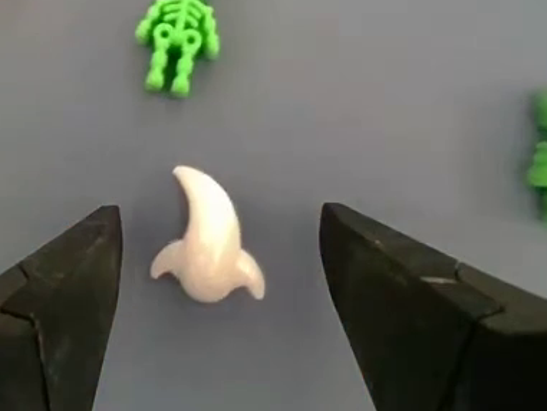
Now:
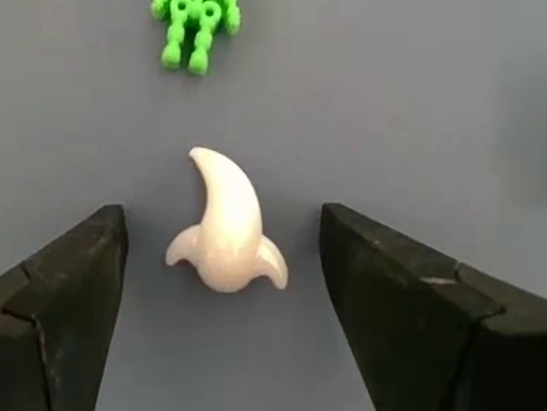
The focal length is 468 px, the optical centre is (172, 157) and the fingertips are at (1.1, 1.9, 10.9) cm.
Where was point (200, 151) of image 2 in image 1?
[182, 170]
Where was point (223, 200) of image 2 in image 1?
[204, 217]
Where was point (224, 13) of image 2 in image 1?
[204, 40]
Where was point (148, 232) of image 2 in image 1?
[136, 244]
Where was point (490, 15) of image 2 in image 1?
[453, 42]
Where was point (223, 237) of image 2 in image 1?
[204, 252]
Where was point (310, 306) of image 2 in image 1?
[287, 314]
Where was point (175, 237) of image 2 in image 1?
[159, 252]
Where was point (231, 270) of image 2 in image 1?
[212, 282]
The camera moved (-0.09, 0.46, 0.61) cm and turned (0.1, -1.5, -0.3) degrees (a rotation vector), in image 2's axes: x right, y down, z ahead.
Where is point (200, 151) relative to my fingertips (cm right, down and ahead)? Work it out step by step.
Match in image 1: (182, 170)
Lens distortion: small
Without the rotation = (182, 170) rotated by (-0.1, 1.5, 0.3) degrees = (194, 171)
Parallax in y = 171 - 151 = 20 px
Pixels from centre = 171 - 157 = 14 px
Depth = (focal length * move down - pixels from centre * move ahead) / parallax = (468 * 0.46 - 14 * 0.61) / 20 = (215.28 - 8.54) / 20 = 206.74 / 20 = 10.3 cm
Right of the camera = (x - centre x) * depth / focal length = (200 - 172) * 10.3 / 468 = 0.6 cm
Down from the camera = (y - centre y) * depth / focal length = (151 - 157) * 10.3 / 468 = -0.1 cm
From the fingertips = (right, down, depth) - fingertips = (0.6, -0.1, 10.3) - (1.1, 1.9, 10.9) = (-0.5, -2.0, -0.6) cm
Between the fingers? no
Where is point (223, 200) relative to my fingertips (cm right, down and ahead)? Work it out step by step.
Match in image 1: (204, 217)
Lens distortion: small
Without the rotation = (204, 217) rotated by (-0.1, 1.5, 0.3) degrees = (216, 218)
Parallax in y = 218 - 200 = 18 px
Pixels from centre = 218 - 157 = 61 px
Depth = (focal length * move down - pixels from centre * move ahead) / parallax = (468 * 0.46 - 61 * 0.61) / 18 = (215.28 - 37.21) / 18 = 178.07 / 18 = 9.9 cm
Right of the camera = (x - centre x) * depth / focal length = (223 - 172) * 9.9 / 468 = 1.1 cm
Down from the camera = (y - centre y) * depth / focal length = (200 - 157) * 9.9 / 468 = 0.9 cm
From the fingertips = (right, down, depth) - fingertips = (1.1, 0.9, 9.9) - (1.1, 1.9, 10.9) = (0.0, -1.0, -1.0) cm
Between the fingers? maybe
